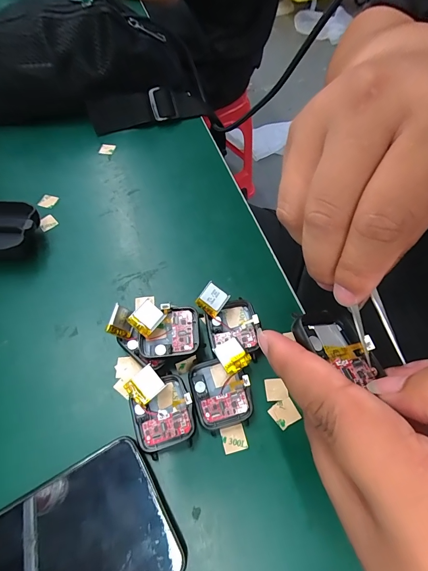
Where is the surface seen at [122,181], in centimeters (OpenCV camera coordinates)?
(-9.5, -10.8, 33.1)

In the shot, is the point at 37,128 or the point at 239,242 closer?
the point at 239,242

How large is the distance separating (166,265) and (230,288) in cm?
5.9

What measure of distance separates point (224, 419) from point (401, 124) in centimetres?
18.5

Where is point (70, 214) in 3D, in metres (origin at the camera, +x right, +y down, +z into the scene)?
(-0.138, -0.068, 0.307)

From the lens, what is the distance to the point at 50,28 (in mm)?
331

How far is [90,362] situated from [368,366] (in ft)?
0.604

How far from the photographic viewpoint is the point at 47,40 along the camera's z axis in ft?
1.084

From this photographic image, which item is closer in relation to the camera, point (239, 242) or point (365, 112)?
point (365, 112)

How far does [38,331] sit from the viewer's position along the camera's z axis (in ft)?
0.798

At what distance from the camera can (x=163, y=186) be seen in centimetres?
32.6

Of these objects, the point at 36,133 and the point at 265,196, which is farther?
the point at 265,196

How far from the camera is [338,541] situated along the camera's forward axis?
7.19 inches

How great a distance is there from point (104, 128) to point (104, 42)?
3.31 inches

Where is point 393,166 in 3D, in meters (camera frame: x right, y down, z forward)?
(0.064, -0.043, 0.114)

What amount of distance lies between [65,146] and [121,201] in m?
0.107

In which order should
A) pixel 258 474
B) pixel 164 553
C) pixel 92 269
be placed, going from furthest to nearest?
pixel 92 269 > pixel 258 474 > pixel 164 553

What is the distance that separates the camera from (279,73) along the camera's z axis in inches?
78.17

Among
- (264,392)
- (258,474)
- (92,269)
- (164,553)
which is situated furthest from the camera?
(92,269)

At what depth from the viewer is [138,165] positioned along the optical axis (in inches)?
13.39

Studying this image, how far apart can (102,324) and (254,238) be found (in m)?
0.153

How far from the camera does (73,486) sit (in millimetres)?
183

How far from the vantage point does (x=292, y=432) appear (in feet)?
0.694
